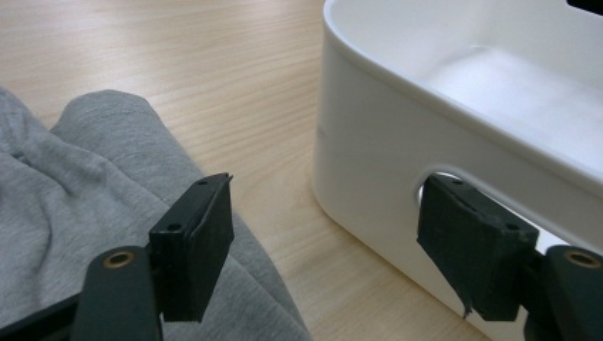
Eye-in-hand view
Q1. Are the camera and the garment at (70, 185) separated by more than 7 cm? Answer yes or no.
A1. Yes.

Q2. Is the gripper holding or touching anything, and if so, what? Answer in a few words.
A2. The white bin, by its side

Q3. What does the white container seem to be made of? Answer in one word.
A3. Plastic

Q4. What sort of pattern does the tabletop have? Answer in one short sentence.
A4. It has a light wood-grain pattern.

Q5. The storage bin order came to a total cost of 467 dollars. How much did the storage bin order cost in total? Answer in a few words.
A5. 467 dollars

